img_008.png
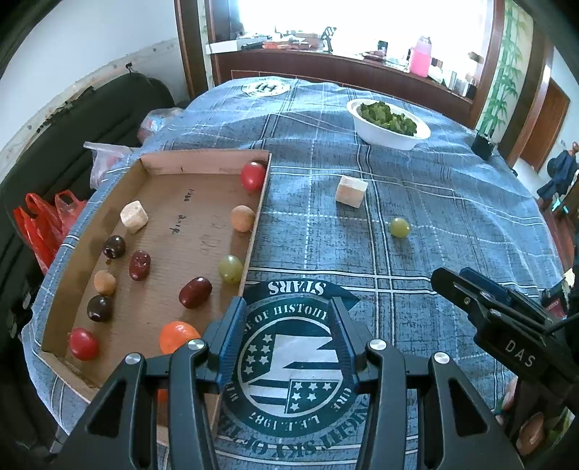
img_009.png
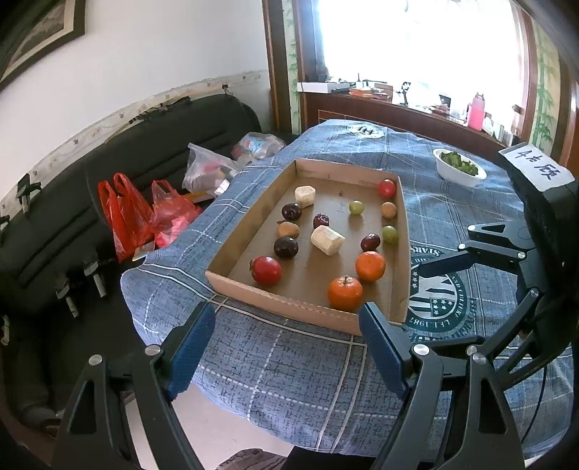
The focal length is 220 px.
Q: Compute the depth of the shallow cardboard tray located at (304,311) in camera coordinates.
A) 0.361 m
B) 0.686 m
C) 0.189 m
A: C
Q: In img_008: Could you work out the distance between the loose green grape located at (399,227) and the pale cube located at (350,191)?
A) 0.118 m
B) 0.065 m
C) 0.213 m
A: B
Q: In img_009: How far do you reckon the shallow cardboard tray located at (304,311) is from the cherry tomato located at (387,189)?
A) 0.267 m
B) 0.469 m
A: A
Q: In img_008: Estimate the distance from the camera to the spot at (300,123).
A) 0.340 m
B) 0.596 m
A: A
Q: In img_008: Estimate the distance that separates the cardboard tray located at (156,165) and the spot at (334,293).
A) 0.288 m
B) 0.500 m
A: A
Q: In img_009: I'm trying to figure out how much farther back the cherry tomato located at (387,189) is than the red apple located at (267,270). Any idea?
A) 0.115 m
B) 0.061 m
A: A
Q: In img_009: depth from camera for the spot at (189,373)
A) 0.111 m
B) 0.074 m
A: B
